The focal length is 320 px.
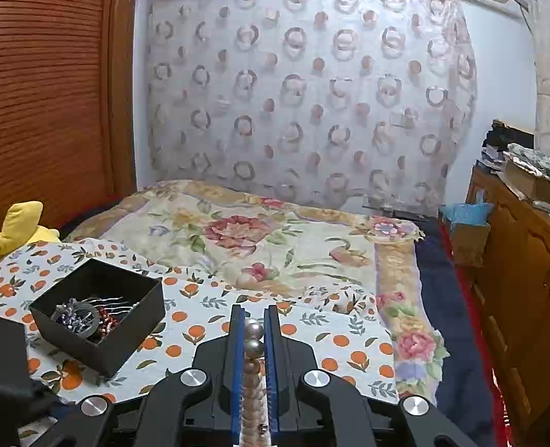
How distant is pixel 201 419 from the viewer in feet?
0.21

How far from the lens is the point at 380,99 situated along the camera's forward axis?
188.3cm

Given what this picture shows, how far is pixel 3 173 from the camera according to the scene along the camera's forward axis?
761mm

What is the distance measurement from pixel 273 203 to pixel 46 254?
112.3cm

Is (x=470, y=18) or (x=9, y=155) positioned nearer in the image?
(x=9, y=155)

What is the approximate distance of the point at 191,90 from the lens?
6.856 ft

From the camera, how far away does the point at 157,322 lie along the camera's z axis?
1.236 ft

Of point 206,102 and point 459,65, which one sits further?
point 206,102

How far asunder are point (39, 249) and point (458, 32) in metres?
2.37

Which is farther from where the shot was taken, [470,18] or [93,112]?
[470,18]

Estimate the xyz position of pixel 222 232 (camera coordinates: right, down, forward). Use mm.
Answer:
(-206, 34, 1251)

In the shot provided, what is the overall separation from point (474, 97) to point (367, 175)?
37.95 inches

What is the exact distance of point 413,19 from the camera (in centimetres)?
161.0

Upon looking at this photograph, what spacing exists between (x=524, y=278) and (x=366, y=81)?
1.48m

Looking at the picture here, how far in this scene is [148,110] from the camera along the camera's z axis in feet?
7.24

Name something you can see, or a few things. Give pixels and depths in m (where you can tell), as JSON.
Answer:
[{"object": "pearl necklace", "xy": [253, 411]}, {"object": "floral quilt", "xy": [256, 235], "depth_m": 1.247}, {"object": "yellow plush toy", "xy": [13, 230], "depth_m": 0.588}]

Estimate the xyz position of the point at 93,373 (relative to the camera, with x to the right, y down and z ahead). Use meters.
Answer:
(-0.205, 0.170, 0.291)

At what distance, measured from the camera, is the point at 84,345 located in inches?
10.71
